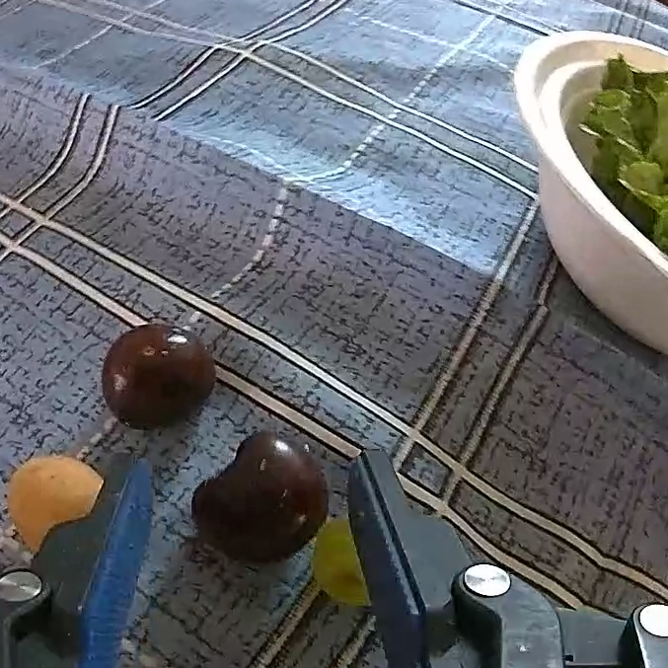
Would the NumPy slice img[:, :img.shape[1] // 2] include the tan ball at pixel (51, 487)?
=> Yes.
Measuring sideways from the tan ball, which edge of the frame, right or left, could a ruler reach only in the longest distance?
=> Right.
